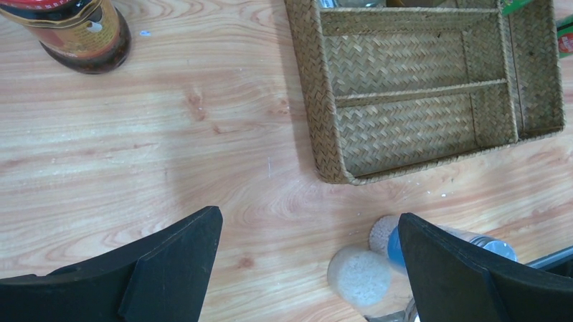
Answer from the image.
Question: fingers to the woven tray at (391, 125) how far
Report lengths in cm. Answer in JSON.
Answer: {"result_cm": 27.4}

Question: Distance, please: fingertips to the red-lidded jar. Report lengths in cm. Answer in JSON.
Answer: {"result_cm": 18.9}

